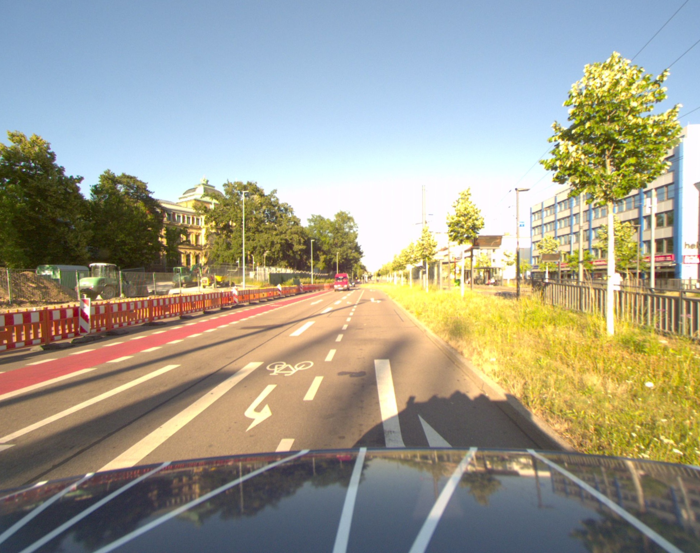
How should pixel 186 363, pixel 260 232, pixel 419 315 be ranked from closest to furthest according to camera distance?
pixel 186 363 → pixel 419 315 → pixel 260 232

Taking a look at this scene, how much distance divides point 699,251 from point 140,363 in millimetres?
55147

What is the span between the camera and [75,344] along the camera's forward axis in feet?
31.9

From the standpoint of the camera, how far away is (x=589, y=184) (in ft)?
18.3

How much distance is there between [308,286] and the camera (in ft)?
154

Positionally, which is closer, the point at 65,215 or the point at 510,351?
the point at 510,351

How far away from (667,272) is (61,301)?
60818mm

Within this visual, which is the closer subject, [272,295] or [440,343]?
[440,343]

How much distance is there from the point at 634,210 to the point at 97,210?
7182 cm

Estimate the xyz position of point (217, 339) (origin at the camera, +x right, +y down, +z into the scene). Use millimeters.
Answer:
(-3969, 1915, 10035)

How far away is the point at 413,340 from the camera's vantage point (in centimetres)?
838

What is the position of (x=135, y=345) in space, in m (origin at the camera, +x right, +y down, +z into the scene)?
(-6.18, 2.01, 9.71)

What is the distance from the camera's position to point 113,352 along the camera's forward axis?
8718mm

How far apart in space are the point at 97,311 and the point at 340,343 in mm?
8158

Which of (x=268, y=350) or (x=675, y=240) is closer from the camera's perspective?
(x=268, y=350)

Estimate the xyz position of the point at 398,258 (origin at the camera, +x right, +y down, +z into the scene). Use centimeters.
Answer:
(686, -253, 4517)

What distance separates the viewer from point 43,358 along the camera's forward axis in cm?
847

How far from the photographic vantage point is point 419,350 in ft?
23.7

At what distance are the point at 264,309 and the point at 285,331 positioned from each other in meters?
9.55

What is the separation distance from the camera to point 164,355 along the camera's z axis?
26.5 ft

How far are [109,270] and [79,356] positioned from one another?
19.8m

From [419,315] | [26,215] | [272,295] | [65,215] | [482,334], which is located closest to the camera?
[482,334]

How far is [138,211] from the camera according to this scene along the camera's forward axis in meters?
45.8
